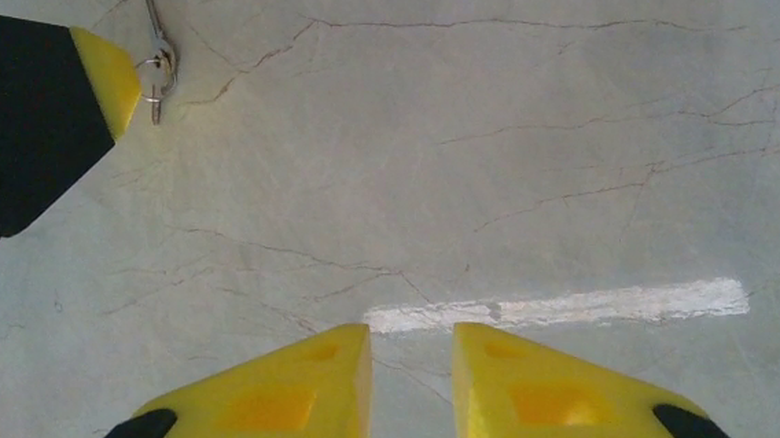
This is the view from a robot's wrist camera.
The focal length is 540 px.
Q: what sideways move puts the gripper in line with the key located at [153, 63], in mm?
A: My estimate is 95 millimetres left.
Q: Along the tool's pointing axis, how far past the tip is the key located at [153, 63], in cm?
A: 12.6 centimetres ahead.
